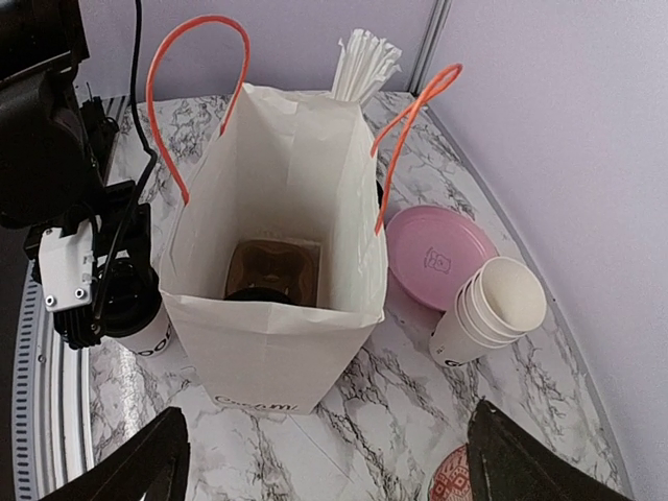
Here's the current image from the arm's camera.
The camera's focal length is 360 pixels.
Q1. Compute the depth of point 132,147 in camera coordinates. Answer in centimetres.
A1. Approx. 60.7 cm.

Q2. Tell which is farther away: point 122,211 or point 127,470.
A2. Point 122,211.

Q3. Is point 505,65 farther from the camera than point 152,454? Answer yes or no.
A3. Yes.

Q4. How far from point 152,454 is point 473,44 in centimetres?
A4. Approx. 85.8 cm.

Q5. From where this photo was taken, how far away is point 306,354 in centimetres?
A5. Approx. 21.1 cm.

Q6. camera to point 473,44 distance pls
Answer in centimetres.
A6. Approx. 66.3 cm.

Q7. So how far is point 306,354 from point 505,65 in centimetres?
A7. Approx. 67.8 cm.

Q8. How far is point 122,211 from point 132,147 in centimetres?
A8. Approx. 44.2 cm.

